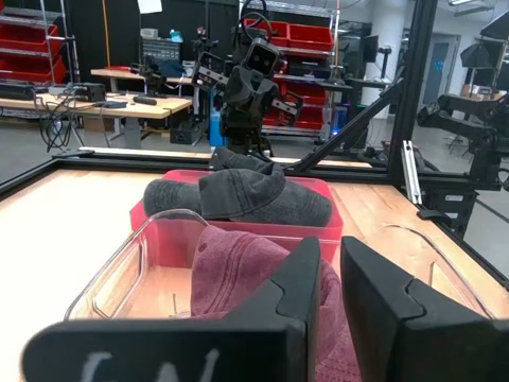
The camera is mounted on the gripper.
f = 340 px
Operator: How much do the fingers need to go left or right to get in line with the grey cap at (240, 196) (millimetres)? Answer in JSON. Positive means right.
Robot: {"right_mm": -84}
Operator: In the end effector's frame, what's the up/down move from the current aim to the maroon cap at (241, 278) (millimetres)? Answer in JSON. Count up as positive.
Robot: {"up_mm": -96}
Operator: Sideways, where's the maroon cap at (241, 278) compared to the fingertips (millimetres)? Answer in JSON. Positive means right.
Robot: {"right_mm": -56}
